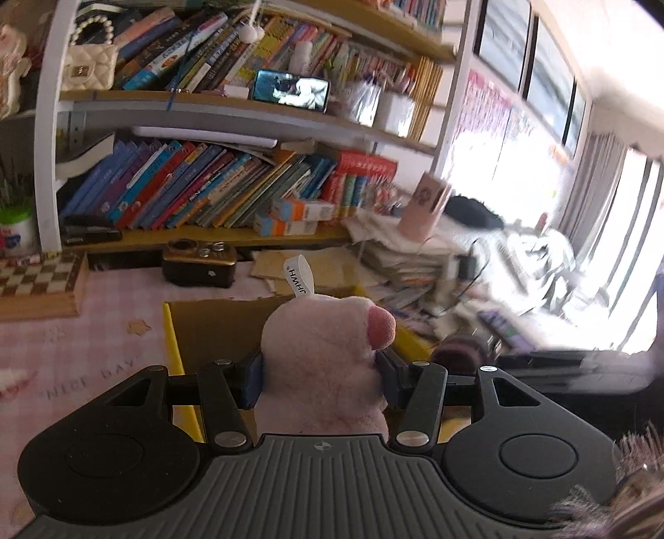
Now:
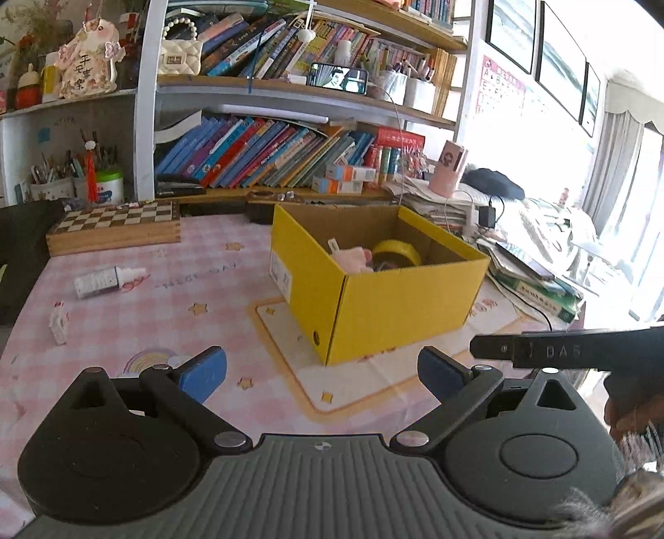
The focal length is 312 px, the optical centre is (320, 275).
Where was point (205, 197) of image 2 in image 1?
[120, 245]
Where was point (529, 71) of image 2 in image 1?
[517, 88]
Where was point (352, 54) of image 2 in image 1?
[313, 60]
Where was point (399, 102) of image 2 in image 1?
[368, 122]
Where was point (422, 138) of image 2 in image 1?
[394, 164]
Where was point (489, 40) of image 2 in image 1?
[477, 53]
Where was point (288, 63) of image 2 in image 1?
[228, 70]
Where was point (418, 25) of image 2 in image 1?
[399, 28]
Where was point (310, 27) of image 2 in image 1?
[260, 24]
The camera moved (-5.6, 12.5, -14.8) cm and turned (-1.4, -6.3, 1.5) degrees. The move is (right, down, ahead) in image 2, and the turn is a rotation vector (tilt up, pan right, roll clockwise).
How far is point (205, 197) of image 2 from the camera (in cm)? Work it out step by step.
Match in image 1: (120, 245)
Lens distortion: too large to triangulate
Depth ≈ 68.9 cm
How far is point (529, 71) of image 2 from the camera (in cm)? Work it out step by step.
Match in image 1: (517, 88)
Lens distortion: too large to triangulate
Depth ≈ 123.3 cm
